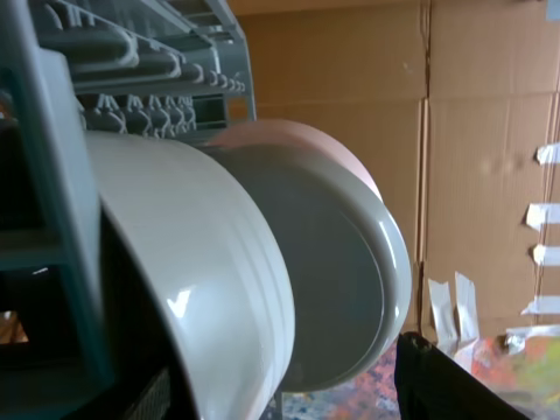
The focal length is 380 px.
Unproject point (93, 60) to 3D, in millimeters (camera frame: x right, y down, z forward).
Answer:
(-113, -91, 237)

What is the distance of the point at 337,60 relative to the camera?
782 mm

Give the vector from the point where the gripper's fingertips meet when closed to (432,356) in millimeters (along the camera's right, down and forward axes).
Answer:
(26, -4, -20)

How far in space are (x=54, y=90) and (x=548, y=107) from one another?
998 millimetres

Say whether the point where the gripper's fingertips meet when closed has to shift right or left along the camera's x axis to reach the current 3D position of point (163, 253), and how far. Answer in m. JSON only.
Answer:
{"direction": "left", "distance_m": 0.028}

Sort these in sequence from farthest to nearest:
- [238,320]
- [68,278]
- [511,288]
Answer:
[511,288]
[238,320]
[68,278]

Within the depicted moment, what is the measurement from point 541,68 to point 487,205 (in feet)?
1.05

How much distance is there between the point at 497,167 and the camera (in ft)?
2.74

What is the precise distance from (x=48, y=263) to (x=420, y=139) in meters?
0.85

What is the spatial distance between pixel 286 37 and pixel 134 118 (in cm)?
57.0

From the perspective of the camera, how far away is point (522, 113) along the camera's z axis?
80.7cm

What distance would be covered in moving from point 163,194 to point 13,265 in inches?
1.20

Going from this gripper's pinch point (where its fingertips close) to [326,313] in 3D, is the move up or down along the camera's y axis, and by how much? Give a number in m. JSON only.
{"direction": "down", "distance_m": 0.030}

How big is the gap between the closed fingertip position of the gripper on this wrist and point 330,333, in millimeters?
150

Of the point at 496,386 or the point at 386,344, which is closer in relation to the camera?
the point at 386,344

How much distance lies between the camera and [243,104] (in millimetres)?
517

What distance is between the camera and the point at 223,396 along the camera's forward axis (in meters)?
0.09

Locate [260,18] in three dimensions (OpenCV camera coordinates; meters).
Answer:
(-0.038, -0.385, 0.763)

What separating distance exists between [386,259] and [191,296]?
0.16m

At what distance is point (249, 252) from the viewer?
0.10 meters

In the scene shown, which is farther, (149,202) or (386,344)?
(386,344)

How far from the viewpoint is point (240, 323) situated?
91 millimetres

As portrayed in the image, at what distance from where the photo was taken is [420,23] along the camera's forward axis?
2.506 ft

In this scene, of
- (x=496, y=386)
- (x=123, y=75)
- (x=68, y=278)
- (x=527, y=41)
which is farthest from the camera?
(x=496, y=386)

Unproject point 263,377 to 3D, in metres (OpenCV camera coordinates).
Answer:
(-0.004, 0.044, 0.100)

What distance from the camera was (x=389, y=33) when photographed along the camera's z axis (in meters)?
0.77
